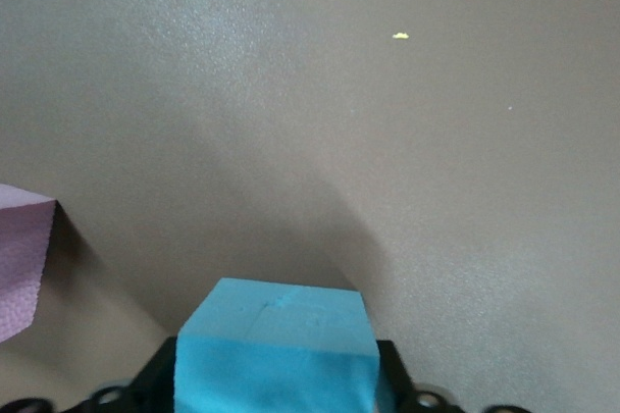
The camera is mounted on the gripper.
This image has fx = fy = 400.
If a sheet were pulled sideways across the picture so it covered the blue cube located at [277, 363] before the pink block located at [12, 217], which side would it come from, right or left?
right
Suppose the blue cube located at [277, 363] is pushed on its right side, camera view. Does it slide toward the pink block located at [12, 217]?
yes
